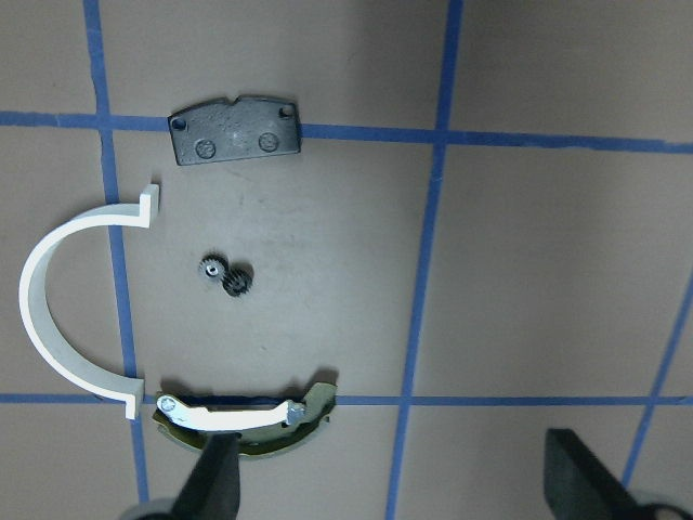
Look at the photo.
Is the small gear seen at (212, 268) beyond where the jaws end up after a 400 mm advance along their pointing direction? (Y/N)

N

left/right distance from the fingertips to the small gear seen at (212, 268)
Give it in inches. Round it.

Looks like 5 in left.

